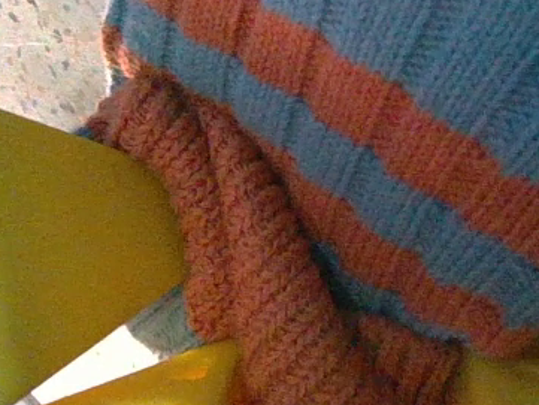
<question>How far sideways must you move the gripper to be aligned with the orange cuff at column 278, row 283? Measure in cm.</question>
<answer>Left 1.2 centimeters.</answer>
